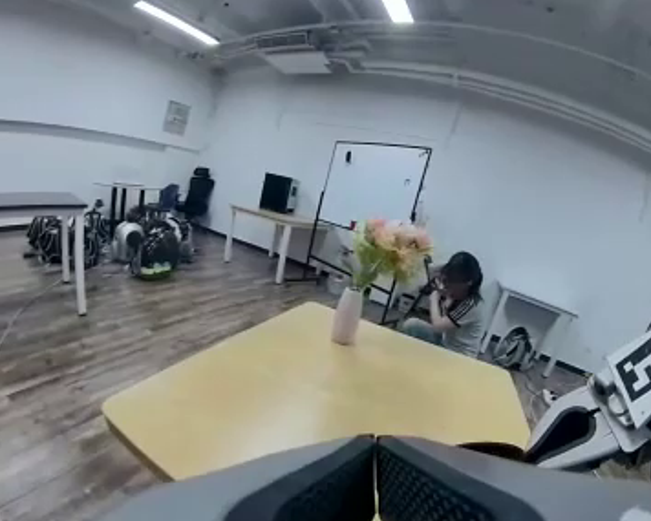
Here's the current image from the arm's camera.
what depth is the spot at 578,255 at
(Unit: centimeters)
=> 238.8 centimeters
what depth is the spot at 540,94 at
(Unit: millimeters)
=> 2239 millimeters
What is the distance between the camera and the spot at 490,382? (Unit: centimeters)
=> 53.3 centimeters
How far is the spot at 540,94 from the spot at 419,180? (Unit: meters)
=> 1.784 meters
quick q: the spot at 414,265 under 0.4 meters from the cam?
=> No
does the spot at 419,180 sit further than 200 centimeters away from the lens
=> Yes
